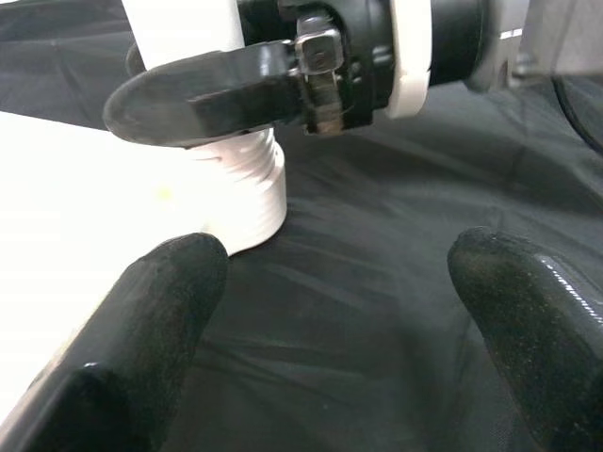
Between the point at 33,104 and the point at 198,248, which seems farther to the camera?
the point at 33,104

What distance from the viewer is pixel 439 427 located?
0.11 meters

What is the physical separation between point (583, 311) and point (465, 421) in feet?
0.22

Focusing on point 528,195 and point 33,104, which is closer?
point 528,195

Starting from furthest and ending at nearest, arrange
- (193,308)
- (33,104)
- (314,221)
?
(33,104) > (314,221) > (193,308)

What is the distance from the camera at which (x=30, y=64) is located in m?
0.29

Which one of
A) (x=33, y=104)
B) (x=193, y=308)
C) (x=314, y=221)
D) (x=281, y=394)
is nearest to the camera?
(x=193, y=308)

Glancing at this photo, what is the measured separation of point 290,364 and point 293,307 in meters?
0.02

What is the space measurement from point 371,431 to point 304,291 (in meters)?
0.05

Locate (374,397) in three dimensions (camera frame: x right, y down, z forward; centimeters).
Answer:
(2.1, 5.4, 11.9)

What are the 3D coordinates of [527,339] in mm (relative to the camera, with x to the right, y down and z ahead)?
(40, 21, 68)

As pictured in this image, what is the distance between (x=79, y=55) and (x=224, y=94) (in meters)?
0.27

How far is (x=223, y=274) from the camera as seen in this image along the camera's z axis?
0.10 m

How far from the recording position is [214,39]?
109mm

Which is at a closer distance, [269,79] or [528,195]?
[269,79]

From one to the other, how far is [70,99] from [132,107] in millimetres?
183

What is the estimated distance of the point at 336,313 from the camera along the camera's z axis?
140 mm

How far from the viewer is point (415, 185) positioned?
18.7cm

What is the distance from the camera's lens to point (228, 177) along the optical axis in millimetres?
135

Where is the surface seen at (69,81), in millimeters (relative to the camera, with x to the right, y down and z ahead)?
(-163, -99, 264)

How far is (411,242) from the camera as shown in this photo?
0.16 meters

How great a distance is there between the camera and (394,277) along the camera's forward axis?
15.0cm

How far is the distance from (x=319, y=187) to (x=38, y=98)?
8.00 inches
